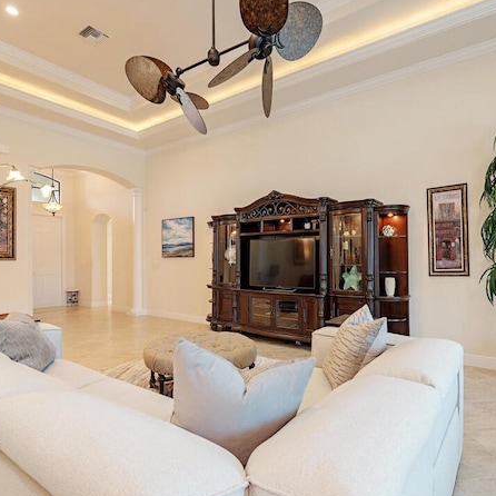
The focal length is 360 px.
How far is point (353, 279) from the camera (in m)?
4.375
